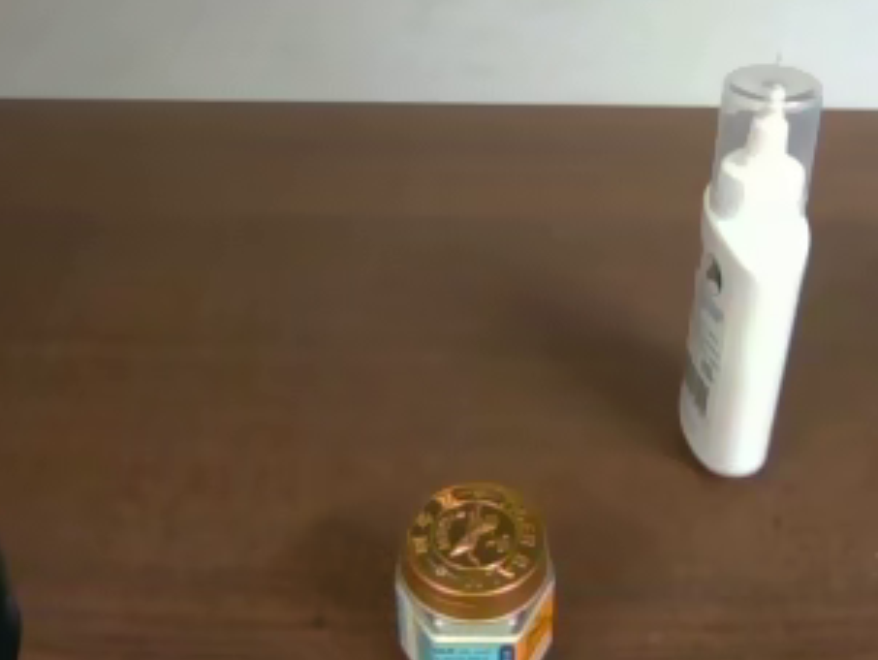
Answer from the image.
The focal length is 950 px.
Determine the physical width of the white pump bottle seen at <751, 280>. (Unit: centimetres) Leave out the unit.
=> 3.3
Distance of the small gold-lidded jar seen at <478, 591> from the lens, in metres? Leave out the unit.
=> 0.246
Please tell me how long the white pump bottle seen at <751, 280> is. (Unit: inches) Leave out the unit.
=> 5.7
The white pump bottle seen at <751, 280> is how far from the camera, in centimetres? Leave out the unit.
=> 29.6
